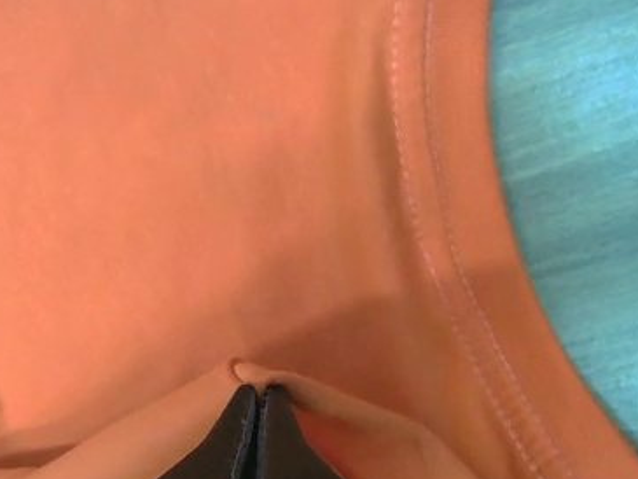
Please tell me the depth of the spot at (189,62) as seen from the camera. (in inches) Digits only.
8.6
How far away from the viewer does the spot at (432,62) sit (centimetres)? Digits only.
20.1
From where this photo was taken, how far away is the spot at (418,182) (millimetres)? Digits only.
205
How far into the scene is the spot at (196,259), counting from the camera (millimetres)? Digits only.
226
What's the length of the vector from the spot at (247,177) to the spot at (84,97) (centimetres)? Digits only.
6.2
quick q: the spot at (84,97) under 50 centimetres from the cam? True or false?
True
